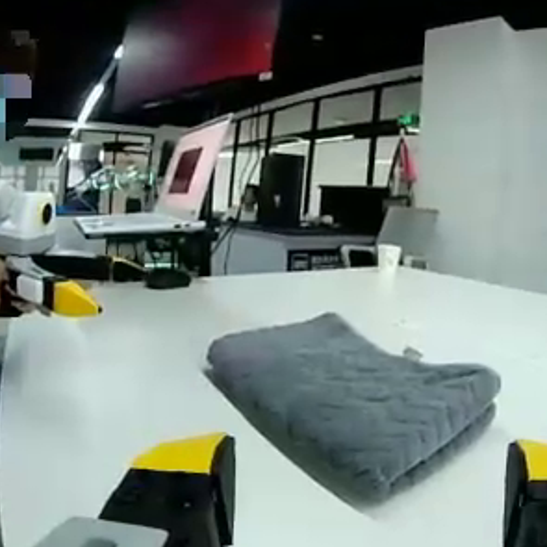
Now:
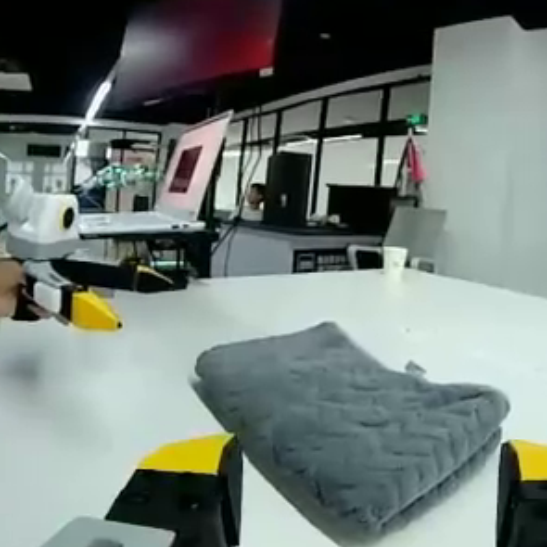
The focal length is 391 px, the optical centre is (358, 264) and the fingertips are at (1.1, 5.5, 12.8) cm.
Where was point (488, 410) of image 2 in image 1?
[482, 386]
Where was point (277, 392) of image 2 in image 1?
[286, 373]
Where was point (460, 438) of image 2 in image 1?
[457, 409]
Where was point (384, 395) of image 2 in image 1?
[386, 375]
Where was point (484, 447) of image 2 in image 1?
[480, 419]
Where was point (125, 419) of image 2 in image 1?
[137, 407]
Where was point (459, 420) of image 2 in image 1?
[456, 394]
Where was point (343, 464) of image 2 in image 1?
[352, 432]
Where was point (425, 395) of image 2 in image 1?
[423, 375]
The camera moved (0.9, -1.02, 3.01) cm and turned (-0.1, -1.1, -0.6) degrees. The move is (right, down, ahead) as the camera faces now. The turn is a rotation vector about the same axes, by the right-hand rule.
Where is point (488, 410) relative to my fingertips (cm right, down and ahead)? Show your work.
In image 1: (482, 386)
Lens distortion: too large to triangulate
Estimated depth ≈ 27.6 cm
Right of the camera ≈ 10.1 cm
Down from the camera ≈ 11.3 cm
Offset = (right, down, depth) - fingertips = (10.1, 11.3, 27.6) - (1.1, 5.5, 12.8) = (9.0, 5.8, 14.8) cm
Between the fingers? no
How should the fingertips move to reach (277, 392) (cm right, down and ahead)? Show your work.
In image 1: (286, 373)
Lens distortion: too large to triangulate
Estimated depth ≈ 31.0 cm
Right of the camera ≈ -6.8 cm
Down from the camera ≈ 10.7 cm
Offset = (right, down, depth) - fingertips = (-6.8, 10.7, 31.0) - (1.1, 5.5, 12.8) = (-7.9, 5.2, 18.2) cm
Between the fingers? no
